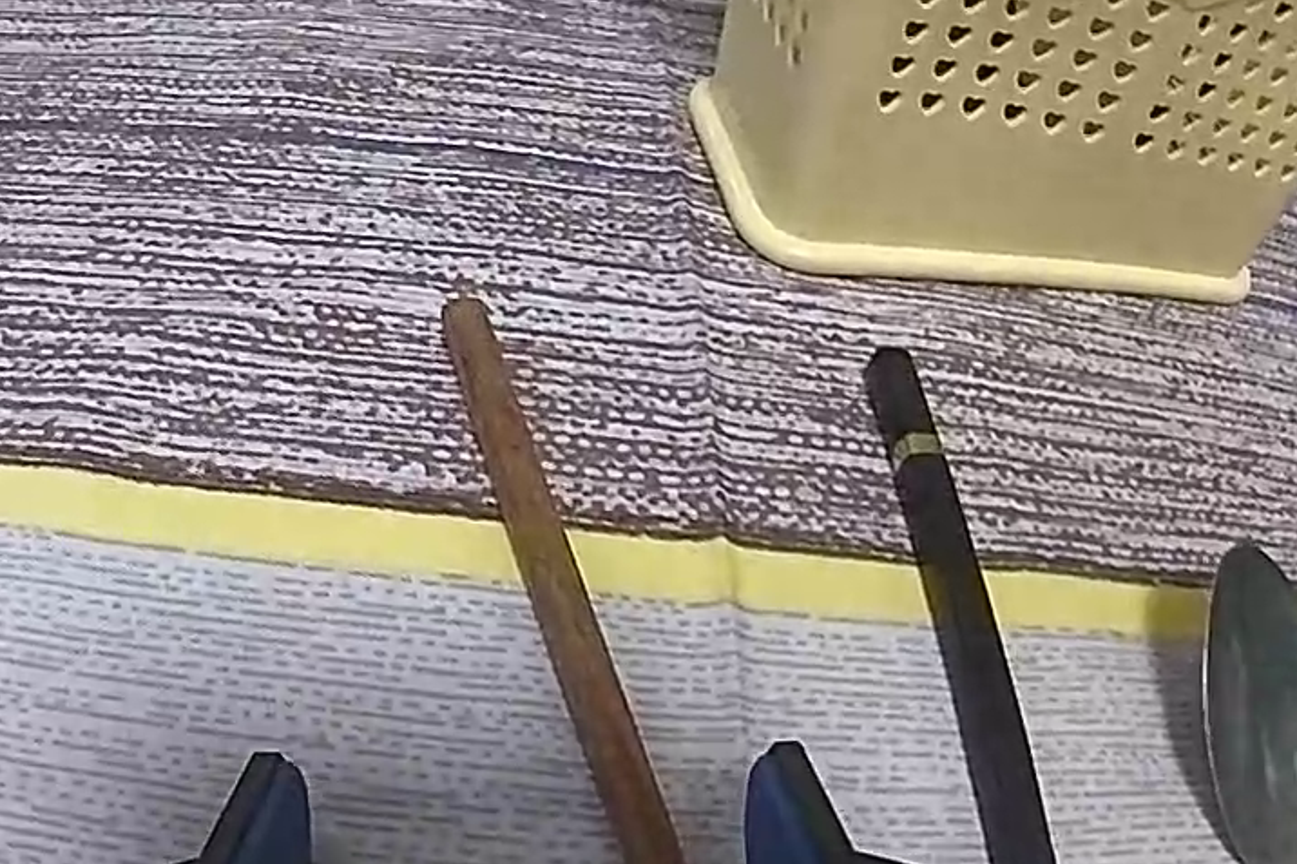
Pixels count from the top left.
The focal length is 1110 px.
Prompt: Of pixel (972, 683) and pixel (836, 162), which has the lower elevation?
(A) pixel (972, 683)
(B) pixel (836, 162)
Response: (A) pixel (972, 683)

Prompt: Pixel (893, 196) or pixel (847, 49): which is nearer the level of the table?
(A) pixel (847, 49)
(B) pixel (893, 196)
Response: (B) pixel (893, 196)

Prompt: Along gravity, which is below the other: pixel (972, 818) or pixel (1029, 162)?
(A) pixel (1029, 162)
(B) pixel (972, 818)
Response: (B) pixel (972, 818)

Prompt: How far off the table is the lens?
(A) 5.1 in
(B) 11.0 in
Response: (A) 5.1 in

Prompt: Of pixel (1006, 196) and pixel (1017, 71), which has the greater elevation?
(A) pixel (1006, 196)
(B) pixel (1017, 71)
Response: (B) pixel (1017, 71)

